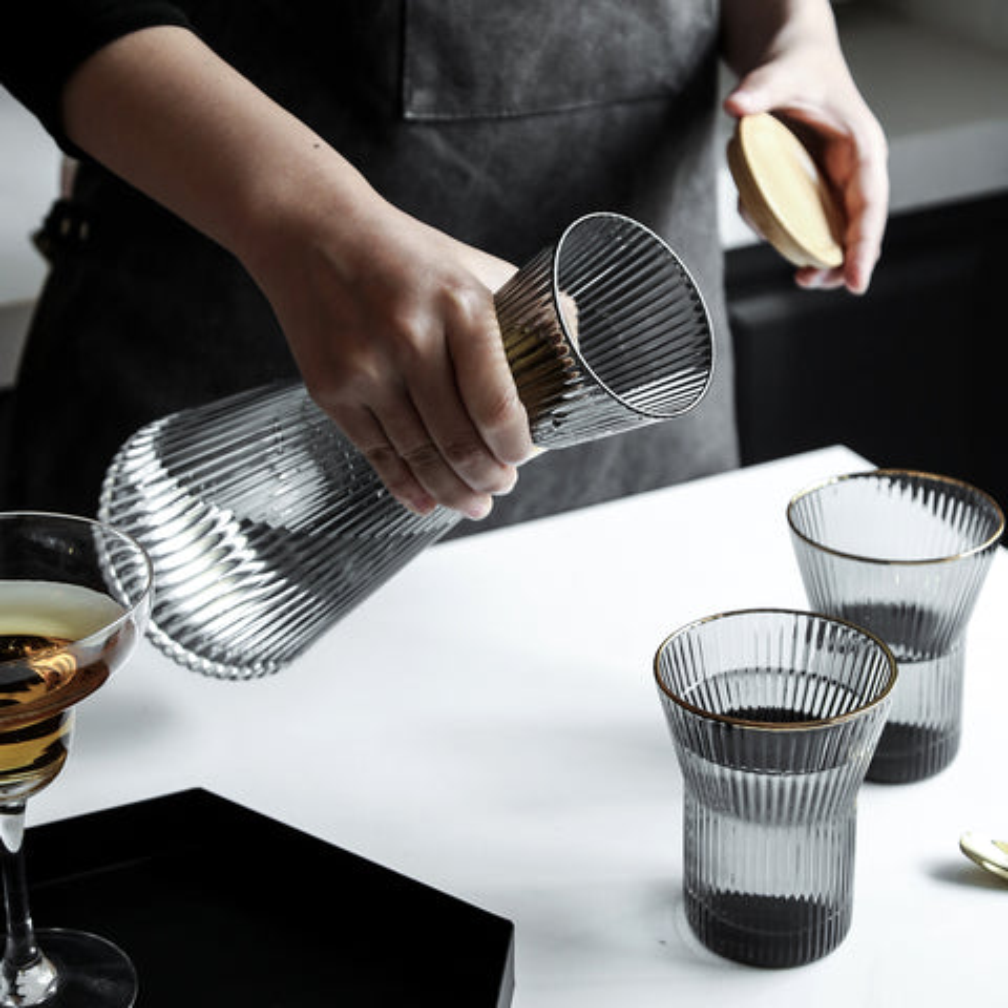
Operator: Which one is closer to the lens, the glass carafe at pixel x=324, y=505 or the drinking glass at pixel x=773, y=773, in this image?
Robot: The drinking glass.
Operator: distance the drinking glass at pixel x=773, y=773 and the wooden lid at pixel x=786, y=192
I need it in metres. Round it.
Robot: 0.38 metres.
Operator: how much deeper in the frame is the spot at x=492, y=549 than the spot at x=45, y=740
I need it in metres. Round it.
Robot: 0.31 metres.
